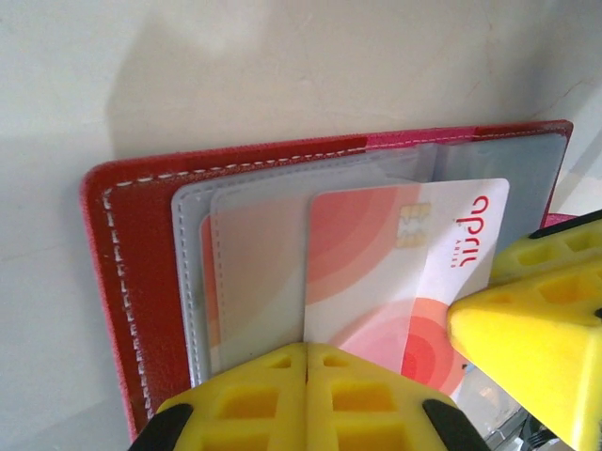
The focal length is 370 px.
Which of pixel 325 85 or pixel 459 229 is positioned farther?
pixel 459 229

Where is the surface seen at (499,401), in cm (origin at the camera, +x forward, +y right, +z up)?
(23.5, 12.7, -11.4)

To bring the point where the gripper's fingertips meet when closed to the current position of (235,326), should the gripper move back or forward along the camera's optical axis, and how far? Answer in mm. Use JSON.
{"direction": "back", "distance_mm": 18}

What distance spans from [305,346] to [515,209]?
0.275ft

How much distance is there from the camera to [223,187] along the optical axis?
0.064 metres

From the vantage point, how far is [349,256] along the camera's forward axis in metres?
0.086

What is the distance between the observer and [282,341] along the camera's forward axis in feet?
0.282

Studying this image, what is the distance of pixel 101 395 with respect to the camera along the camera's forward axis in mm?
71

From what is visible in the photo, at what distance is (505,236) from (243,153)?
9.6 cm

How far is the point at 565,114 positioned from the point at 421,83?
0.089 m

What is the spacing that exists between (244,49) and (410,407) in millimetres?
67

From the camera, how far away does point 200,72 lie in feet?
0.197

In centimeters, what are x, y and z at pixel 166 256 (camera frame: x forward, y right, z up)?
(6.2, -2.3, -0.5)

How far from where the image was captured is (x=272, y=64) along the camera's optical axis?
0.218 feet

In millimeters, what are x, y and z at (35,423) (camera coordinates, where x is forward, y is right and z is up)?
(65, -47, -35)

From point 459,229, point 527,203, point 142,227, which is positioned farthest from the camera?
point 527,203

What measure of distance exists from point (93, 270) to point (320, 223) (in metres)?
0.043

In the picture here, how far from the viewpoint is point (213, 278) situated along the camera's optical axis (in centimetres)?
6.8

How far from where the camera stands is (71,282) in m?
0.060

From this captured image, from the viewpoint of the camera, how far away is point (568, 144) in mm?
153

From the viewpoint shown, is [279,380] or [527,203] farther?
[527,203]

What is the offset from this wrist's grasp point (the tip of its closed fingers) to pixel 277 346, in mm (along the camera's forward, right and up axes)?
(-8, -7, 7)

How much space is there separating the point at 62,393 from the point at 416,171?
0.290 ft

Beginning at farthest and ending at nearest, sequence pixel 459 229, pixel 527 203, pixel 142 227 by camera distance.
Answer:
pixel 527 203
pixel 459 229
pixel 142 227

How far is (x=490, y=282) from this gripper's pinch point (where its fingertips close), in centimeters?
5.9

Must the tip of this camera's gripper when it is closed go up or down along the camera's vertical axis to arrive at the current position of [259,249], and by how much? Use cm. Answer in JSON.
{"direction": "up", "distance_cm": 3.0}

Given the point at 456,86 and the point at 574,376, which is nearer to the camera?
the point at 574,376
